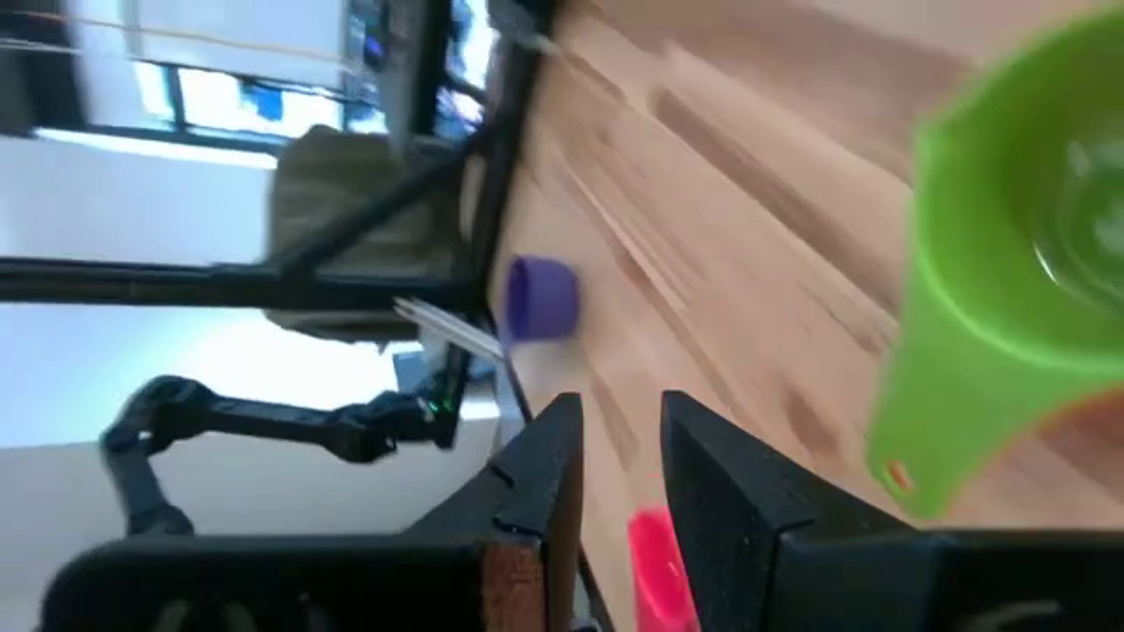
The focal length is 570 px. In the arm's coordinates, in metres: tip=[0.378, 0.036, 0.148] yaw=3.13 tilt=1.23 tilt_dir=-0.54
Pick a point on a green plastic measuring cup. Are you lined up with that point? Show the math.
Green plastic measuring cup: at (1008, 351)
Going straight down, the gripper lands at: (990, 409)
Offset right in the image ≈ 0.012 m
Offset up in the image ≈ 0.014 m
Image right, in the arm's axes = (cos(yaw), sin(yaw)) = (cos(3.13), sin(3.13)) = (-1.000, 0.012)
Image up, in the arm's axes = (-sin(yaw), cos(yaw)) = (-0.012, -1.000)
Move = offset right · image right + offset up · image up = 0.012 · (-1.000, 0.012) + 0.014 · (-0.012, -1.000) = (-0.012, -0.014) m
Goal = tip + move = (0.378, 0.036) + (-0.012, -0.014) = (0.366, 0.022) m
Length of the move = √((-0.012)² + (-0.014)²) = 0.018 m
Lined up (within 0.02 m)? 0.018 < 0.02, so yes
